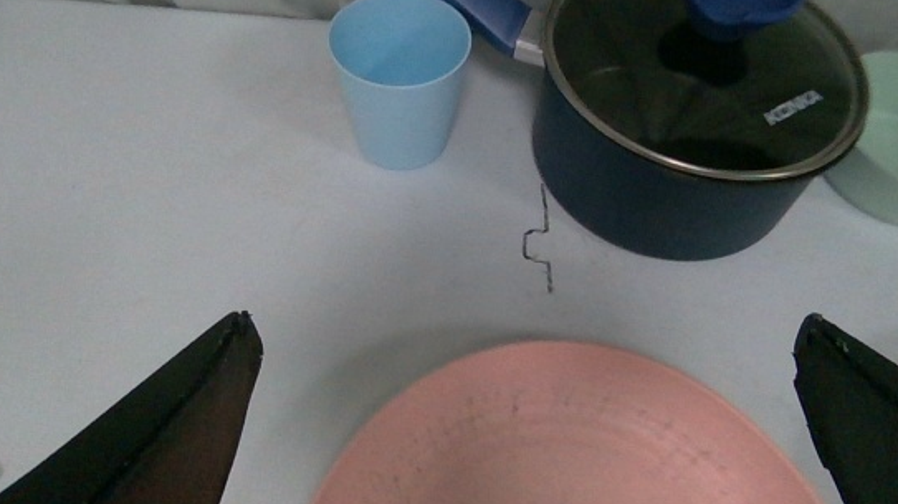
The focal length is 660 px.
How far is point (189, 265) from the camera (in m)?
0.360
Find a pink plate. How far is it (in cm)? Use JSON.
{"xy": [536, 451], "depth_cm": 30.2}
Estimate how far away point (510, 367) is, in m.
0.305
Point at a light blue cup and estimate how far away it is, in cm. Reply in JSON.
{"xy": [399, 45], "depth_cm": 39.4}
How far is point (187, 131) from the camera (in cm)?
41.6
